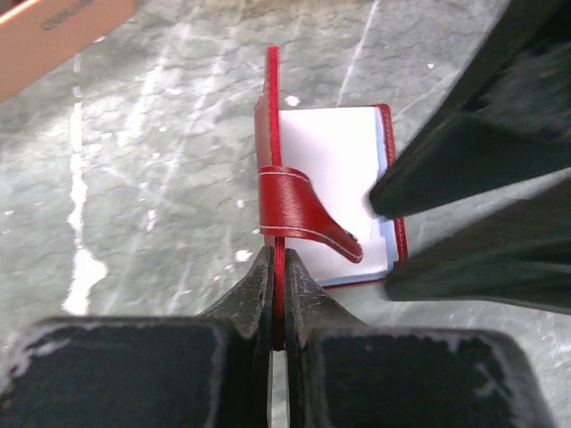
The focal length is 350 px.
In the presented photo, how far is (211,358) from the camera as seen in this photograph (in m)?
0.034

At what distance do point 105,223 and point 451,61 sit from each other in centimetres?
23.6

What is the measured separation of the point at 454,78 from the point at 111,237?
9.17 inches

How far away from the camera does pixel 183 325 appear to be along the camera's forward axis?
35 millimetres

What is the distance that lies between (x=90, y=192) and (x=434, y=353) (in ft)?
0.621

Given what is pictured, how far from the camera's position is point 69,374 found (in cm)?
3.2

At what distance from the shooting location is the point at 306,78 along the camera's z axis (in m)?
0.209

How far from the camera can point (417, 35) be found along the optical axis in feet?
0.742

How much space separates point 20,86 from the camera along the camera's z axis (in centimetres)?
17.5

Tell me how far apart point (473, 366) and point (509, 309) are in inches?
9.40

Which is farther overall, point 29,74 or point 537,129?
point 29,74

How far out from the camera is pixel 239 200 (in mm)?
197

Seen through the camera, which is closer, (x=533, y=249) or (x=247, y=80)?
(x=533, y=249)

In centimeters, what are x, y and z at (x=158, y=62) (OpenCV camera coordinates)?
(-7.0, -8.5, 19.2)

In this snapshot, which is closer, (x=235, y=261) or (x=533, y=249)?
(x=533, y=249)

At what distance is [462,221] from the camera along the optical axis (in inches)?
8.84

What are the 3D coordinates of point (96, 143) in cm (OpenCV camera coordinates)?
(-9.9, -3.9, 18.3)

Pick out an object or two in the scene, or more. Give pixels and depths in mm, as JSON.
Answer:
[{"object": "grey tabletop", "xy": [134, 178], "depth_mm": 186}, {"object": "card holder", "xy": [290, 201], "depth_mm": 105}]
